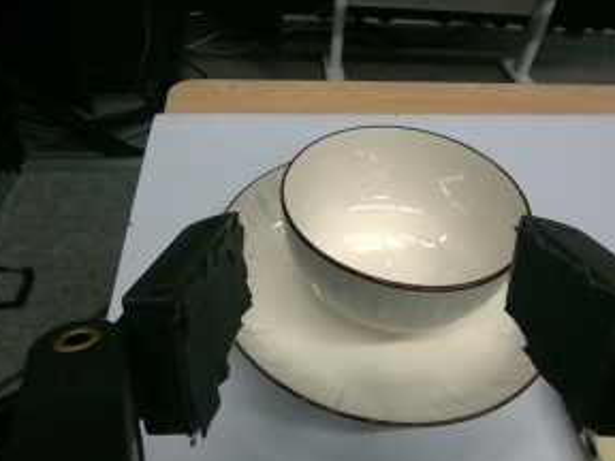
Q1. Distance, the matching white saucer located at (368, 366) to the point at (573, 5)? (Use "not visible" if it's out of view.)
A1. 239 cm

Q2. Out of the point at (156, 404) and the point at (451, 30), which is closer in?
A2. the point at (156, 404)

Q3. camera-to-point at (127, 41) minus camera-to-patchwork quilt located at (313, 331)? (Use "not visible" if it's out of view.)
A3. not visible

